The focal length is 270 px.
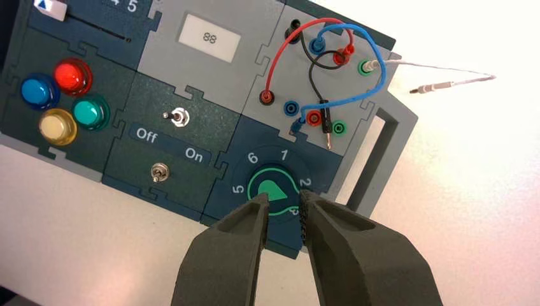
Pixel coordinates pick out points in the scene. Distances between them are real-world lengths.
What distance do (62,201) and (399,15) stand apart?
0.441 meters

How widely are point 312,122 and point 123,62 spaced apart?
176 mm

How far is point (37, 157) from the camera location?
0.253 m

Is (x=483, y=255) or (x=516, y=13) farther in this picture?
(x=483, y=255)

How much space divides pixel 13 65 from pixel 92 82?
2.77 inches

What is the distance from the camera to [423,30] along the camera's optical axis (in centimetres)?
27.3

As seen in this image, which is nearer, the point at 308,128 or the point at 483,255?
the point at 308,128

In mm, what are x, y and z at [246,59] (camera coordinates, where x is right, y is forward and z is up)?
(-17, 236, 83)

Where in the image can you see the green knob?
(273,189)

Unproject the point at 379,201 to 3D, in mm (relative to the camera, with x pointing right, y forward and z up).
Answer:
(139, 328, -57)

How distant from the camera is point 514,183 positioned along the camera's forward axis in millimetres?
327

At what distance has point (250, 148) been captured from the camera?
0.248 metres

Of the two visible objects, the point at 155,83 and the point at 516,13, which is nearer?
the point at 155,83

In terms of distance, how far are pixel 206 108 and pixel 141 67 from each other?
0.220ft

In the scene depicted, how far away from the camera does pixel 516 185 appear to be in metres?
0.327

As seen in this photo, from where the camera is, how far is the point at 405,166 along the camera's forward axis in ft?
1.044

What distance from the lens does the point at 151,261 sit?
1.142 feet

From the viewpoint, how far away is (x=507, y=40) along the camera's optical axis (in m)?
0.274
